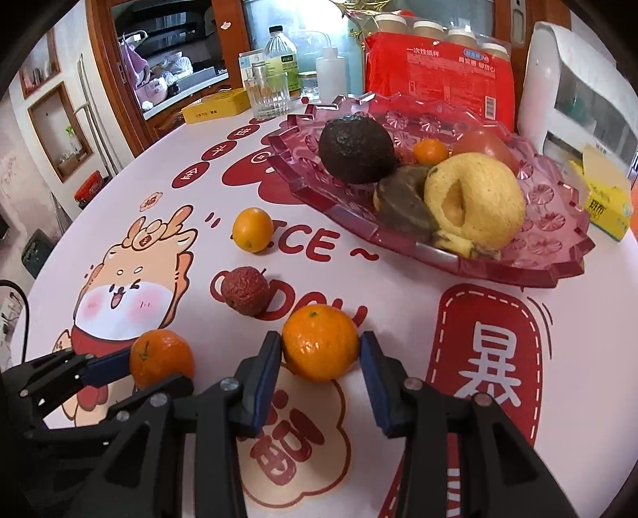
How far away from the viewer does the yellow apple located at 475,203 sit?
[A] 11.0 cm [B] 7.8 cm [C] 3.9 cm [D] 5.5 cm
[A]
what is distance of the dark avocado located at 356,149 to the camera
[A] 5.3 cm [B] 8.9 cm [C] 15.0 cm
[C]
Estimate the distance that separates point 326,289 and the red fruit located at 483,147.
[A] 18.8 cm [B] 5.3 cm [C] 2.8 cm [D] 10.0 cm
[A]
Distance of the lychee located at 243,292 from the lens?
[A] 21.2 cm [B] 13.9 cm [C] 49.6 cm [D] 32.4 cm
[B]
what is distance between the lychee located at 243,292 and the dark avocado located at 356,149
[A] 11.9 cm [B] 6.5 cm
[A]
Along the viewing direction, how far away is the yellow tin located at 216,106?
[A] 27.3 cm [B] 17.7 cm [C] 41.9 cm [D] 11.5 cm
[C]
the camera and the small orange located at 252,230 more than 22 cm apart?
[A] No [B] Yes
[A]
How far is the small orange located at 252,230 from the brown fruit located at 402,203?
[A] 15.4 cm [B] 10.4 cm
[B]
